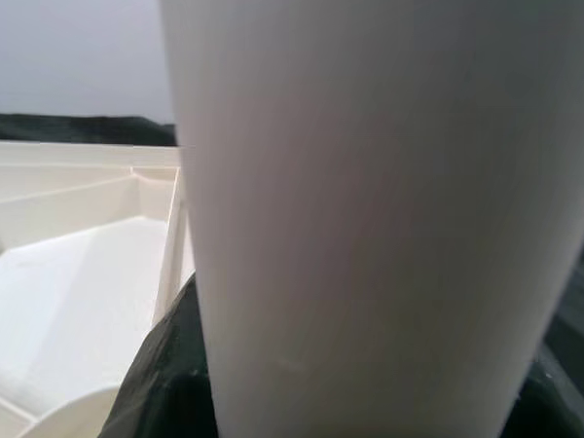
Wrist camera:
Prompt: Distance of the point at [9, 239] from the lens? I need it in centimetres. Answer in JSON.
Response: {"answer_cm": 24.5}

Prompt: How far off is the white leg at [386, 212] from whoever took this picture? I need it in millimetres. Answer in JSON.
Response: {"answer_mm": 45}

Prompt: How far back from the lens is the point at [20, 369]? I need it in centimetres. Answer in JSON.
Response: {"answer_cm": 16.4}

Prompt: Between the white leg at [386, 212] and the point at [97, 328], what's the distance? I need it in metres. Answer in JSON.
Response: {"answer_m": 0.186}

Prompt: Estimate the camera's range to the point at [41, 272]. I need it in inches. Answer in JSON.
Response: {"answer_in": 9.0}

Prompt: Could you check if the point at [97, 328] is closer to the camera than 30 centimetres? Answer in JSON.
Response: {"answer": true}

